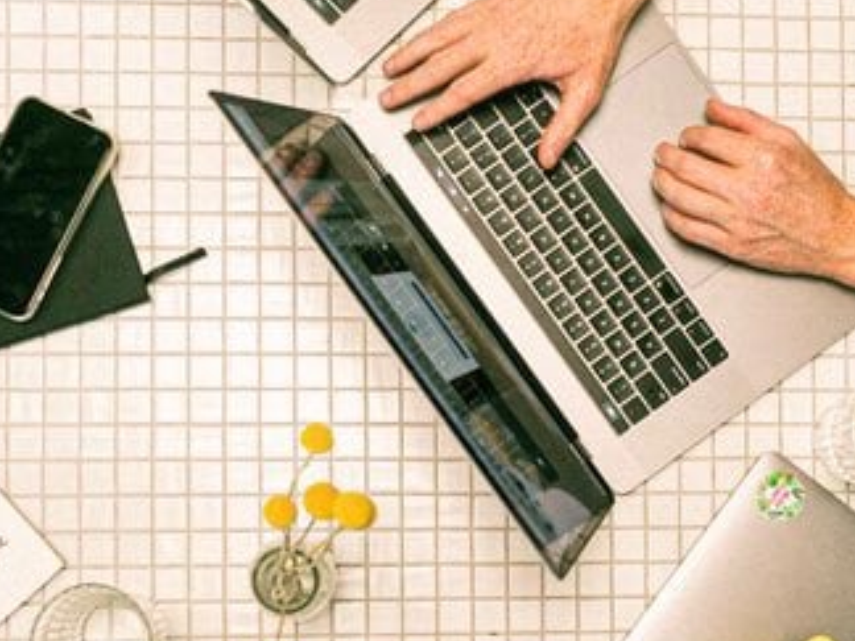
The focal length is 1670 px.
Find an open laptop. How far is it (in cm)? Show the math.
Pixel: (547, 283)
Opposite edges: (215, 93), (737, 410)
Apparent size = √((737 − 215)² + (410 − 93)²) = 611 px
Real size ≈ 43.7 cm
Depth = focal length × real size ÷ apparent size = 1670 × 43.7 ÷ 611 = 119.4 cm
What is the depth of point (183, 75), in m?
1.205
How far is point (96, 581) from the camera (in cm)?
119.2
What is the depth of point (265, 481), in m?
1.202
